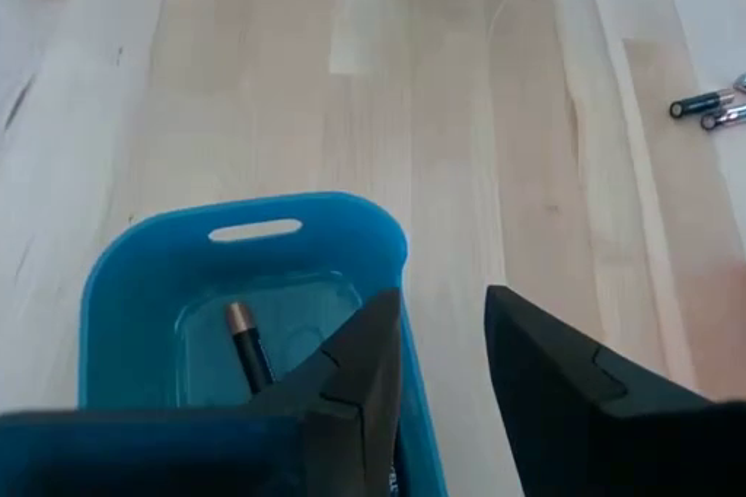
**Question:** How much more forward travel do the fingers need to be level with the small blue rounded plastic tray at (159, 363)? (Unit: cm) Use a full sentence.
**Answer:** The gripper's remaining advance to be level with the small blue rounded plastic tray at (159, 363) is 6.0 centimeters.

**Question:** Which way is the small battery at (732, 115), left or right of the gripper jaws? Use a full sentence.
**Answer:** In this image, the small battery at (732, 115) sits on the gripper's right.

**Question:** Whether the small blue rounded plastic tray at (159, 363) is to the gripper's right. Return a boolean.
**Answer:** False

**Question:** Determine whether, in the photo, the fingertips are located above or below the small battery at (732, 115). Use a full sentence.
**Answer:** The fingertips appear below the small battery at (732, 115) in the photo.

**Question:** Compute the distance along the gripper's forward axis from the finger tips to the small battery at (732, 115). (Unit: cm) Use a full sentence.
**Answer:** The forward offset of the small battery at (732, 115) from the gripper's fingertips along the gripper's pointing direction is 20.9 centimeters.

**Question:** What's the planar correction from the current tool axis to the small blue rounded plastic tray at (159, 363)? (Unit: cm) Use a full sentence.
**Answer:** Move the gripper 10.5 centimeters to the left and 5.8 centimeters down.

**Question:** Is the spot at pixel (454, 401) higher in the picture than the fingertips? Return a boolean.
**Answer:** False.

